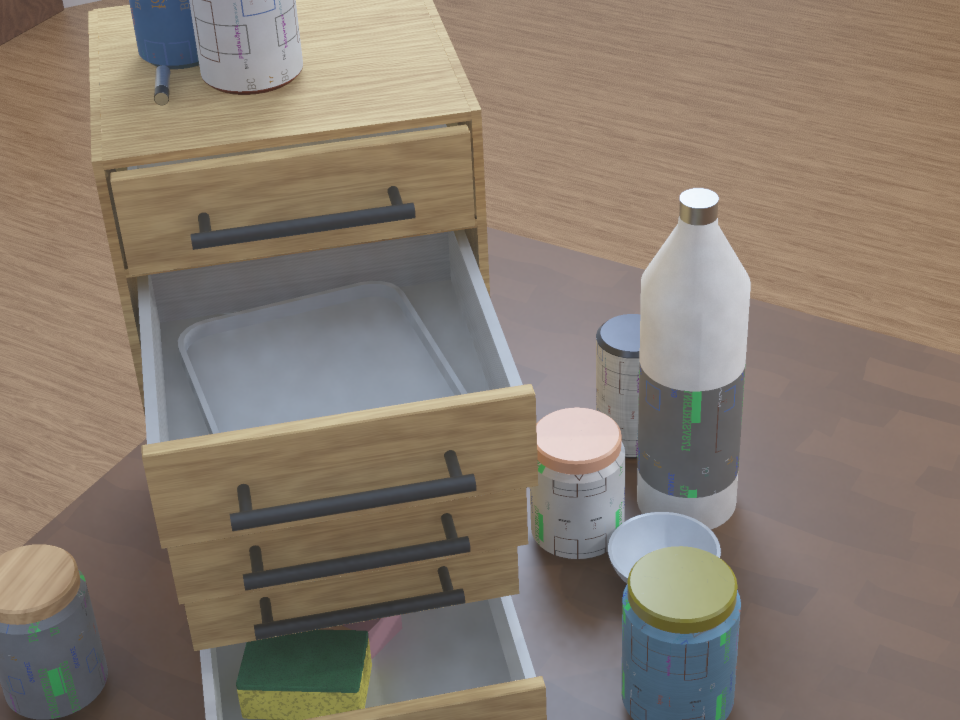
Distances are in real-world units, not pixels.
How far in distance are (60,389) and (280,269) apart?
1875 millimetres

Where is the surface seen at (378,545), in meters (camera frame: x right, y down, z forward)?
(-0.070, 0.127, 1.118)

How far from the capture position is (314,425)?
1003 mm

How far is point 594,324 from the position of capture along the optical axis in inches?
66.02

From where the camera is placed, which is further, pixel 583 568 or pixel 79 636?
pixel 583 568

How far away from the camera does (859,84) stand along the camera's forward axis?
3.832 meters

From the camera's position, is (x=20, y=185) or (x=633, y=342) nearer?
(x=633, y=342)

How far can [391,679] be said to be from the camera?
128.0 centimetres

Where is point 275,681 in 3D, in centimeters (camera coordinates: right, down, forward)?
(-15.5, 24.3, 123.1)

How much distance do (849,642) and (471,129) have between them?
520mm

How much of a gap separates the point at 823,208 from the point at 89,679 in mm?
2420

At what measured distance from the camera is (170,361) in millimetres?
1192

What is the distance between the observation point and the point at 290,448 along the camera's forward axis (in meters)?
1.005

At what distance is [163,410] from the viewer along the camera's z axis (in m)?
1.108

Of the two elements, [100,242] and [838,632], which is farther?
[100,242]

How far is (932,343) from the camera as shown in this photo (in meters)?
2.991

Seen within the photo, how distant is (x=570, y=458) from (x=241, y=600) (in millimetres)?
307
